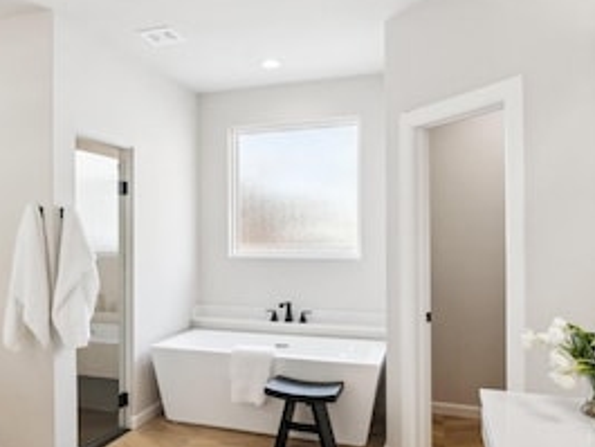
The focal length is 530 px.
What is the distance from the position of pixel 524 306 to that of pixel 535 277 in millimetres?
129

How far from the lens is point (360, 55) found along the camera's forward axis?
151 inches

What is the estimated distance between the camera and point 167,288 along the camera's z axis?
4045mm

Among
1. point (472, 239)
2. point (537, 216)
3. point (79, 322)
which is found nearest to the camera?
point (537, 216)

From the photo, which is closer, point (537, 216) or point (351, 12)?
point (537, 216)

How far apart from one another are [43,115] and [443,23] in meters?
2.20

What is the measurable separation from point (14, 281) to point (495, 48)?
2.69 m

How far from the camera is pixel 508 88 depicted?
242 centimetres

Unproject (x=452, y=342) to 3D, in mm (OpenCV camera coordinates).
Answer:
(1129, 914, 4058)

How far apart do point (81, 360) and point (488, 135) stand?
3.53m

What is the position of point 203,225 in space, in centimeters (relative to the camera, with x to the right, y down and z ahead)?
(-87, 3, 457)

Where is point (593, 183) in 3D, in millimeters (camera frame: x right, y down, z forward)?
(1081, -140, 2088)

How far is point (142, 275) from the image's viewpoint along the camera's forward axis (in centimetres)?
369

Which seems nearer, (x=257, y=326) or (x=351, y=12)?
(x=351, y=12)

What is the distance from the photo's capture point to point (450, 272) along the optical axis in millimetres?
4102

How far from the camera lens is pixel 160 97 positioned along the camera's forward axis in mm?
3984

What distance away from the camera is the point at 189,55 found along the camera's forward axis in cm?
367

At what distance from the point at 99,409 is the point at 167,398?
58 centimetres

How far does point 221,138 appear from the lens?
14.9 ft

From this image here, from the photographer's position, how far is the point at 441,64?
9.39ft

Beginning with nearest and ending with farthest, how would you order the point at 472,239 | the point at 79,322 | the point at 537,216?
1. the point at 537,216
2. the point at 79,322
3. the point at 472,239

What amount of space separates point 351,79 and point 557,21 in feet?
7.07
